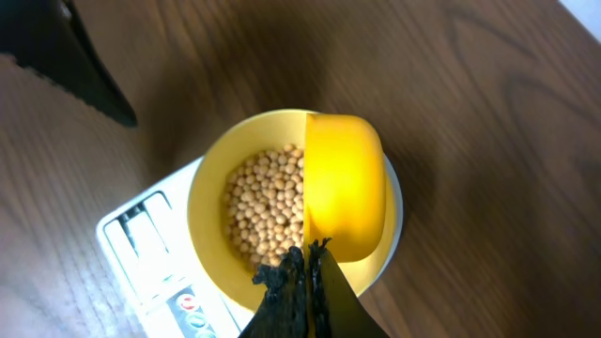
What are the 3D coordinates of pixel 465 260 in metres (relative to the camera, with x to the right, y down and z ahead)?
(0.140, 0.078, 0.253)

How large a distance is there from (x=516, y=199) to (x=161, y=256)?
0.982 ft

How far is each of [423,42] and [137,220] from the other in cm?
29.8

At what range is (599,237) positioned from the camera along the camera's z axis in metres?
0.263

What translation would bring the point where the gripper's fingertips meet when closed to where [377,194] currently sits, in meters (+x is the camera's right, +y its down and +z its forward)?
(0.031, -0.024, 0.023)

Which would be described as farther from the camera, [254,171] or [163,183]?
[163,183]

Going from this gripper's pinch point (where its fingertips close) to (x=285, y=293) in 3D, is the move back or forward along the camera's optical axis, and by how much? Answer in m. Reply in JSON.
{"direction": "back", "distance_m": 0.022}

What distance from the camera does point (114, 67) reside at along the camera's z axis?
27.5 cm

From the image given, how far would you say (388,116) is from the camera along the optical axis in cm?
27.6

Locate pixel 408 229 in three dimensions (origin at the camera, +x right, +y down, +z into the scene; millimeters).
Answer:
(94, 52, 256)

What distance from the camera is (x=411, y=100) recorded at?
0.280m

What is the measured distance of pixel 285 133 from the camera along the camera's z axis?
199 mm

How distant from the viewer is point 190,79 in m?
0.275

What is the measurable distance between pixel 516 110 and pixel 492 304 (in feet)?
0.577

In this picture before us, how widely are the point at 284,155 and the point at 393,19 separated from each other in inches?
7.59

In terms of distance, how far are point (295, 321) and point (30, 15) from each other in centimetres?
11.6

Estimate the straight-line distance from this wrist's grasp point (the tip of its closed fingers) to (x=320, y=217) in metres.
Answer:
0.025

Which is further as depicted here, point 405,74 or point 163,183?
point 405,74

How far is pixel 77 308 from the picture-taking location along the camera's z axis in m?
0.233

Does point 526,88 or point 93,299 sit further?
point 526,88

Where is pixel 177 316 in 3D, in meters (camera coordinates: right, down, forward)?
(-0.087, 0.108, 0.219)

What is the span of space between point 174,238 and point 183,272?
0.026 metres

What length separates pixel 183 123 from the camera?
26.7 centimetres

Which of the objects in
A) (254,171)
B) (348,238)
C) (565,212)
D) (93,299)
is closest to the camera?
(348,238)

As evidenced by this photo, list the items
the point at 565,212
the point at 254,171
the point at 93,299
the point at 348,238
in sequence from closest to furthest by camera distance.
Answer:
1. the point at 348,238
2. the point at 254,171
3. the point at 93,299
4. the point at 565,212

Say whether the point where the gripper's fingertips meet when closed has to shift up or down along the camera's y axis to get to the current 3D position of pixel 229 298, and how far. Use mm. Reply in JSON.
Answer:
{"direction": "down", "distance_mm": 35}

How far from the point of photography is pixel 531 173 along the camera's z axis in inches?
10.70
